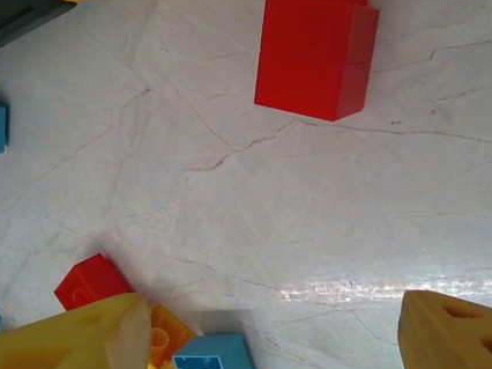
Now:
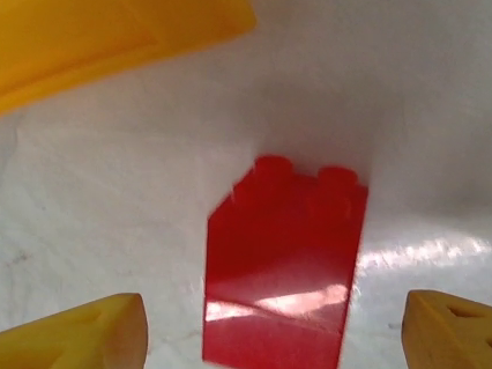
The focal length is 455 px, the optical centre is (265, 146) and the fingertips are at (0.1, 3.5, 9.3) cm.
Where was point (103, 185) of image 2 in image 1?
[207, 28]
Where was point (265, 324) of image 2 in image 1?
[295, 67]
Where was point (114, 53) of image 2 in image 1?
out of view
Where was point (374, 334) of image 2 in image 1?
[379, 130]
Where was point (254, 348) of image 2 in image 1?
[287, 88]
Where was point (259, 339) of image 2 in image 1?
[291, 81]
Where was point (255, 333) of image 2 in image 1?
[288, 76]
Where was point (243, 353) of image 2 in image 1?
[279, 93]
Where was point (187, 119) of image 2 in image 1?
out of view
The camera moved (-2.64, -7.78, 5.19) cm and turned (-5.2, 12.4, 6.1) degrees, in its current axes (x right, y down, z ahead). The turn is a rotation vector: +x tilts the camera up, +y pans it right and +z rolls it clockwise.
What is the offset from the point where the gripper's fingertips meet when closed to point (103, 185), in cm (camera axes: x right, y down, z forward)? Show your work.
In image 1: (207, 28)
Lens distortion: small
Without the rotation = (207, 28) rotated by (5.2, -12.4, -6.1) degrees = (83, -13)
Disparity in y = -13 - 185 = -198 px
Pixels from centre = -13 - 146 = -159 px
Depth = (focal length * move down - pixels from centre * move ahead) / disparity = (455 * (-7.78) - (-159) * 5.19) / (-198) = (-3539.9 - (-825.21)) / (-198) = -2714.69 / (-198) = 13.7 cm
Right of the camera = (x - centre x) * depth / focal length = (103 - 265) * 13.7 / 455 = -4.9 cm
Down from the camera = (y - centre y) * depth / focal length = (185 - 146) * 13.7 / 455 = 1.2 cm
Offset = (right, down, depth) - fingertips = (-4.9, 1.2, 13.7) - (0.1, 3.5, 9.3) = (-5.0, -2.3, 4.4) cm
Is that point where the fingertips would close? no
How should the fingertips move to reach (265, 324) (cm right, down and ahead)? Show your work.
In image 1: (295, 67)
Lens distortion: small
Without the rotation = (295, 67) rotated by (5.2, -12.4, -6.1) degrees = (185, 25)
Disparity in y = 25 - 324 = -299 px
Pixels from centre = 25 - 146 = -121 px
Depth = (focal length * move down - pixels from centre * move ahead) / disparity = (455 * (-7.78) - (-121) * 5.19) / (-299) = (-3539.9 - (-627.99)) / (-299) = -2911.91 / (-299) = 9.7 cm
Right of the camera = (x - centre x) * depth / focal length = (265 - 265) * 9.7 / 455 = 0.0 cm
Down from the camera = (y - centre y) * depth / focal length = (324 - 146) * 9.7 / 455 = 3.8 cm
Offset = (right, down, depth) - fingertips = (0.0, 3.8, 9.7) - (0.1, 3.5, 9.3) = (-0.1, 0.3, 0.4) cm
Is that point where the fingertips would close? yes
